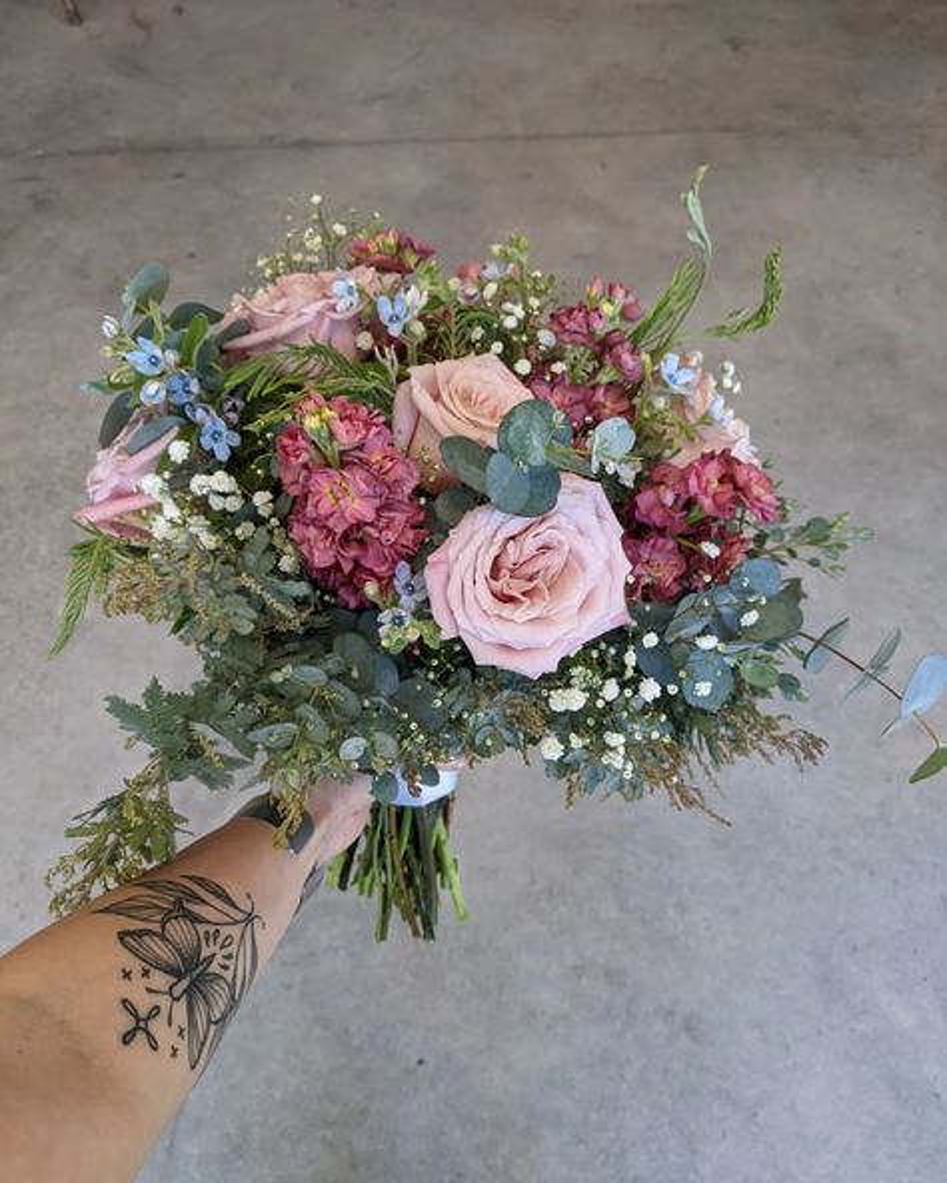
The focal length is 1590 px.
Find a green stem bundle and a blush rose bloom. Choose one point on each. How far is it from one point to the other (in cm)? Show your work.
Green stem bundle: pixel (404, 866), depth: about 107.1 cm
Blush rose bloom: pixel (532, 580), depth: about 70.1 cm
Gap across the image: about 20.3 cm
Depth gap = 107.1 - 70.1 = 37.0 cm
Straight-line distance = sqrt(gap across the image^2 + depth gap^2) = sqrt(20.3^2 + 37.0^2) = 42.2 cm
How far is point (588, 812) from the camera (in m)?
1.278
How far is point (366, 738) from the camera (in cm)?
75.6
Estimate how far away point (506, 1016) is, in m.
1.204
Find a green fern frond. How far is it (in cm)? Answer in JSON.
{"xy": [84, 582], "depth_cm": 77.3}
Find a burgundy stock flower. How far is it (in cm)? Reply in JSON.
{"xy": [348, 496], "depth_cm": 70.1}
